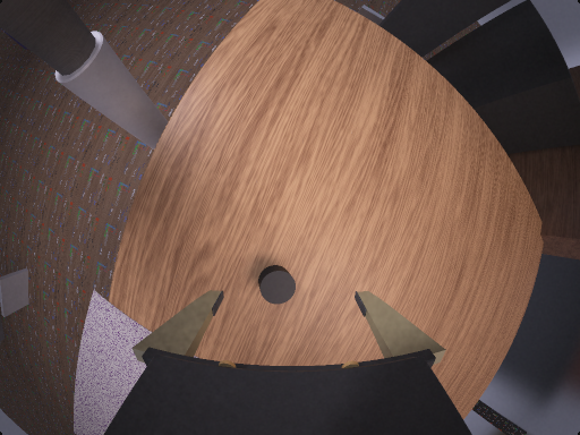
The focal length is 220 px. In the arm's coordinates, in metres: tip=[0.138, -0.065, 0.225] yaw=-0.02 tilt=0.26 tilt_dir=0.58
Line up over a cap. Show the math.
Cap: at (276, 284)
Where the gripper would land: (263, 250)
Gap right in the picture ≈ 0.011 m
Gap up in the picture ≈ -0.032 m
Picture right, in the arm's axes = (cos(yaw), sin(yaw)) = (cos(-0.02), sin(-0.02)) = (1.000, -0.020)
Picture up, in the arm's axes = (-sin(yaw), cos(yaw)) = (0.020, 1.000)
Move = gap right × picture right + gap up × picture up = 0.011 × (1.000, -0.020) + (-0.032) × (0.020, 1.000) = (0.010, -0.032) m
New position = tip + move = (0.138, -0.065) + (0.010, -0.032) = (0.148, -0.097) m
Distance to move = √(0.010² + (-0.032)²) = 0.034 m
Already lined up (within 0.02 m)? 0.034 ≥ 0.02, so no
